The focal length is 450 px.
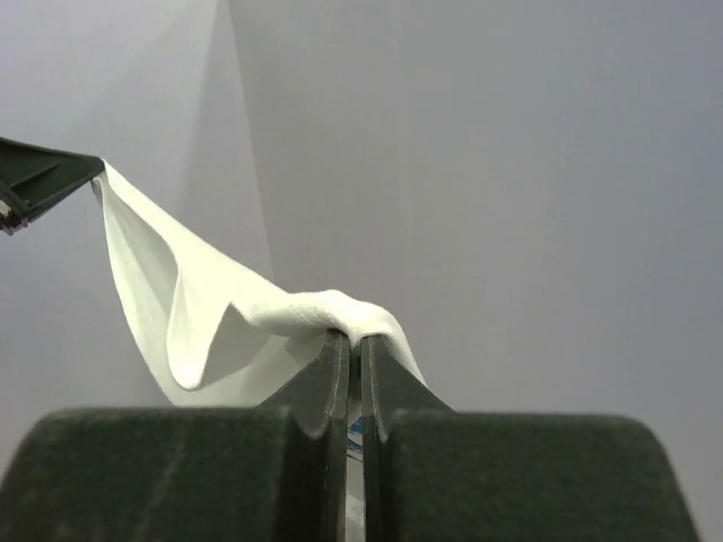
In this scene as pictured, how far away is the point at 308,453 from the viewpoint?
0.142 ft

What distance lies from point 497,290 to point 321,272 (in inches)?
15.39

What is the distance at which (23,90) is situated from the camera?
0.646 m

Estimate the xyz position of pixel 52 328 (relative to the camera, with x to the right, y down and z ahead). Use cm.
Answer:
(-51.1, 8.6, 72.5)

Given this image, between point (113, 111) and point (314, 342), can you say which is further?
point (113, 111)

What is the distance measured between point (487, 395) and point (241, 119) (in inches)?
28.35

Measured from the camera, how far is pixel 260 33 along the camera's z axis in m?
0.844

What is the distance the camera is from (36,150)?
0.367 metres

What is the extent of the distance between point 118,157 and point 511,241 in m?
0.661

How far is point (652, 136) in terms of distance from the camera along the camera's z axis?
19.03 inches

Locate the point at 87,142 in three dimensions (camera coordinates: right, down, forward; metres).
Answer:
(-0.448, -0.218, 0.718)

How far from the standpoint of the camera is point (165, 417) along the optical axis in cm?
3.4

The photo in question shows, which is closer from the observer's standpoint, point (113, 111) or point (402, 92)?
point (402, 92)

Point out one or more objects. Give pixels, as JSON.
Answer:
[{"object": "cloth", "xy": [192, 305]}]

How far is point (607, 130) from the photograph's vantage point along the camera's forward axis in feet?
1.678

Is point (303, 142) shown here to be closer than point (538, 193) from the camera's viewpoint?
No

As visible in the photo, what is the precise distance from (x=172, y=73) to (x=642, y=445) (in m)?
0.929

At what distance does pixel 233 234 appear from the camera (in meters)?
0.947
